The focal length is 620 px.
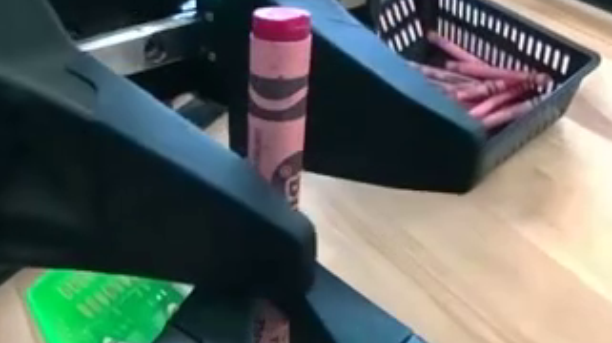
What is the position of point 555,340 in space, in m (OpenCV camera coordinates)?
(0.135, 0.093, 0.358)

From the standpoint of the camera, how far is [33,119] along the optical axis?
92mm

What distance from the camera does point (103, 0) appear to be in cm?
14.0

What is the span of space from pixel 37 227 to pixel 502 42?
40.7cm

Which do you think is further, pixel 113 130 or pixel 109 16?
pixel 109 16

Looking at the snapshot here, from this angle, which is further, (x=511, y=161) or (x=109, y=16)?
(x=511, y=161)

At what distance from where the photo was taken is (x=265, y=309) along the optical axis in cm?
9.2

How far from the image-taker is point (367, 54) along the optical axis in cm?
11.2

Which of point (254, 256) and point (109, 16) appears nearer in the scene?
point (254, 256)

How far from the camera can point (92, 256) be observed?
0.327ft

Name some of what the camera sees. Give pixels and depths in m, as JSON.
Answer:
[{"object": "red crayon", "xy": [275, 153], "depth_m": 0.094}]

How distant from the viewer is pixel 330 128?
121mm

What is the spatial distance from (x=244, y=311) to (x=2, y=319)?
453 millimetres

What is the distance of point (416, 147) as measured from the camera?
10.7 cm

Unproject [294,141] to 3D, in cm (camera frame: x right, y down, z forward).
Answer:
(-0.2, -0.4, 9.4)

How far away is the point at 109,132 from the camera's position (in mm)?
86

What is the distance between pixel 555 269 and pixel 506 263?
27 mm

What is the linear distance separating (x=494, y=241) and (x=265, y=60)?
0.342 m
